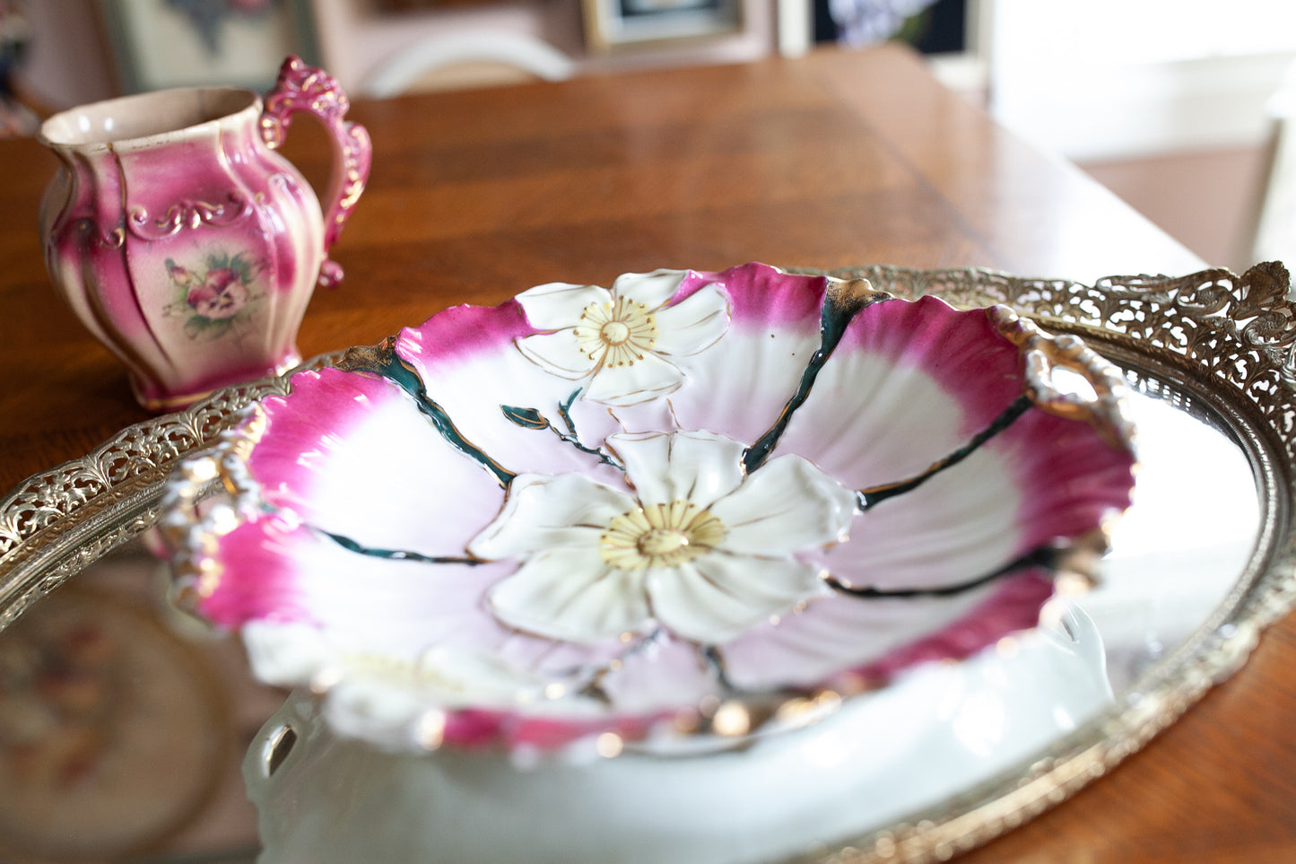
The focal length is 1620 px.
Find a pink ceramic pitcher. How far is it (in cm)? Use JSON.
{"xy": [195, 229], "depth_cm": 54.3}
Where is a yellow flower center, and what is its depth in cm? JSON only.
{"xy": [660, 536], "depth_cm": 42.8}
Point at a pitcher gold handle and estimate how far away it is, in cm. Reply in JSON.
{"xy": [343, 140], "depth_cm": 60.1}
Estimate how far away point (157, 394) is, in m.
0.575
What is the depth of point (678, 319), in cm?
48.6
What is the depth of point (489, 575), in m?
0.417
